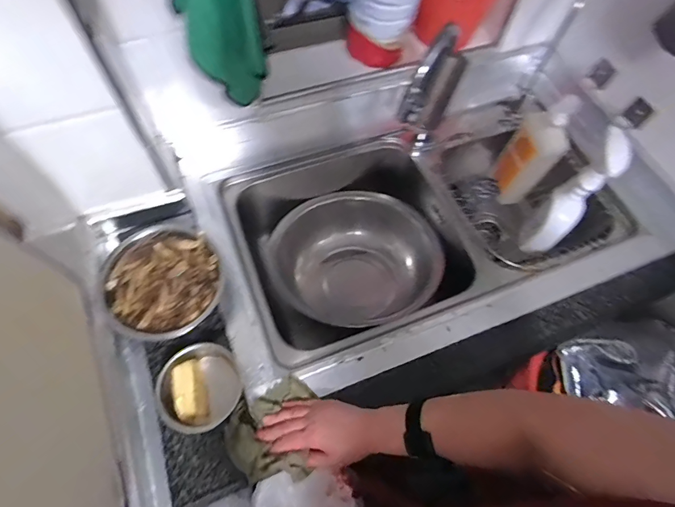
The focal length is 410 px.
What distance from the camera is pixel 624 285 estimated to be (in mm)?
758

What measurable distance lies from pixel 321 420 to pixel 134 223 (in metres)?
0.462

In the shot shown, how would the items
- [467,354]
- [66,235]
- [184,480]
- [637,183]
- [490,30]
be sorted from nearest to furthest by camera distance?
[184,480] < [66,235] < [467,354] < [637,183] < [490,30]

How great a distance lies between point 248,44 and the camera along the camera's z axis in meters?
0.568

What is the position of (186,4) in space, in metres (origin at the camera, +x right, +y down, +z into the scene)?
(-0.193, -0.319, 0.523)

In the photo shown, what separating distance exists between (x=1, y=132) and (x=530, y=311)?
79.4 cm

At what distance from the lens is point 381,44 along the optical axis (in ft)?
2.528

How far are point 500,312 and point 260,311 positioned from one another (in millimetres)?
395

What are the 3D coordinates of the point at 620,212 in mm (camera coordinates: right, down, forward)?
(552, -80, 796)

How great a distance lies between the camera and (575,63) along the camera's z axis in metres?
0.862

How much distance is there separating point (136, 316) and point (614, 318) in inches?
34.55

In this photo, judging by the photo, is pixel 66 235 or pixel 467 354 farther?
pixel 467 354

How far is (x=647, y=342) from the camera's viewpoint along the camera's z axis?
0.827 metres

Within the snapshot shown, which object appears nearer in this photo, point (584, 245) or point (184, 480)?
point (184, 480)

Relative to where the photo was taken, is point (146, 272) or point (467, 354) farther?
point (467, 354)

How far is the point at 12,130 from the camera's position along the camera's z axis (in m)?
0.501

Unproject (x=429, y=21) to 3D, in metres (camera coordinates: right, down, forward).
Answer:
(0.184, -0.464, 0.817)

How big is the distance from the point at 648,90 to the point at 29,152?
3.293ft

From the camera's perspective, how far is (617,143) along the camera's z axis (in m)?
0.633

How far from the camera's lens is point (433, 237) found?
83.1 centimetres

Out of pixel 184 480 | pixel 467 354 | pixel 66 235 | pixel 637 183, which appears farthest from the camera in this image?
pixel 637 183

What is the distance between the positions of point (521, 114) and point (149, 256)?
800mm

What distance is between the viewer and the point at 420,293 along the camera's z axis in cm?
80.1
